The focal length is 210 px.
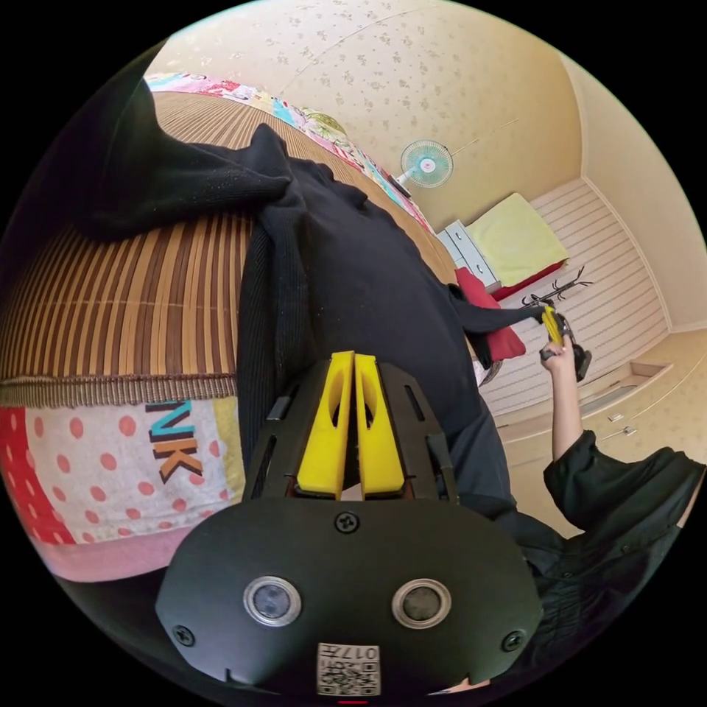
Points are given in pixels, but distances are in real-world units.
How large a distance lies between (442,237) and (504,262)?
95.9cm

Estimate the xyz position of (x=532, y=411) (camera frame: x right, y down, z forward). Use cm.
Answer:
(267.3, 78.0, 243.0)

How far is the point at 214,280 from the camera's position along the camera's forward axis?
0.14 meters

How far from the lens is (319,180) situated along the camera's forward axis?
0.37 m

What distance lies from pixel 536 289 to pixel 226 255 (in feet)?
11.76

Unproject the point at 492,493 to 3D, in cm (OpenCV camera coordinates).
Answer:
(35.1, 34.6, 40.2)

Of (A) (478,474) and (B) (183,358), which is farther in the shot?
(A) (478,474)

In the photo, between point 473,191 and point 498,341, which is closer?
point 498,341

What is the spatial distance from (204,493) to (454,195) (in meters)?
3.26

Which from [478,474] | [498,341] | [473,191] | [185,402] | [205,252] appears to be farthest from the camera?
[473,191]

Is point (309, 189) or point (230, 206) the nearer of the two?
point (230, 206)

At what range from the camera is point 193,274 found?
13.0 cm

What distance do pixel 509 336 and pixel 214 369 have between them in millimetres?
1094

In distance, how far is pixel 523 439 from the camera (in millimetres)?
1778

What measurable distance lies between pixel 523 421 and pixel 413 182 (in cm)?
335.3

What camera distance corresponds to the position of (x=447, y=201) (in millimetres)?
2119

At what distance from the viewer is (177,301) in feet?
0.38

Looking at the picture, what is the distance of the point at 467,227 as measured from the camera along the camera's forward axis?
2490 millimetres

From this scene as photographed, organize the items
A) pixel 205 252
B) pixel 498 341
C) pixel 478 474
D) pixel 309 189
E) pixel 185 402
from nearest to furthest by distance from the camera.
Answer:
pixel 185 402 → pixel 205 252 → pixel 309 189 → pixel 478 474 → pixel 498 341

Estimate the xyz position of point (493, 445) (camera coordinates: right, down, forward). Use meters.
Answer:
(0.400, 0.249, 0.501)

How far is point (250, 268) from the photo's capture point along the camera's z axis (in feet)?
0.49

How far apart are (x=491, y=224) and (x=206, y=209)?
11.507 feet

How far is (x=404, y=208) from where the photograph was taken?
46.19 inches
